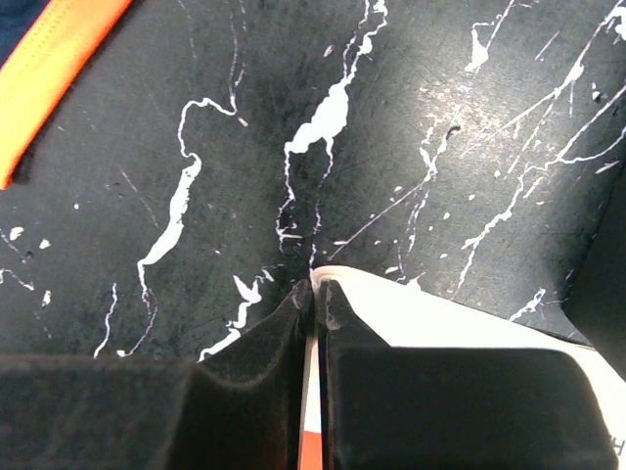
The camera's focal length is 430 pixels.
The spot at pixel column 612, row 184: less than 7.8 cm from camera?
Nope.
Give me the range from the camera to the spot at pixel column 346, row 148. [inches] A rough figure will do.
Somewhere near 6 in.
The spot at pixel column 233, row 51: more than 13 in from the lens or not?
Nope.
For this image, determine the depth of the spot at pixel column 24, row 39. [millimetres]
That's 144 mm.
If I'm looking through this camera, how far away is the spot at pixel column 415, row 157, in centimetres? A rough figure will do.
Approximately 14 cm.
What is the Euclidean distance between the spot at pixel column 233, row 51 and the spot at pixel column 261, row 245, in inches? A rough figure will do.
roughly 3 in
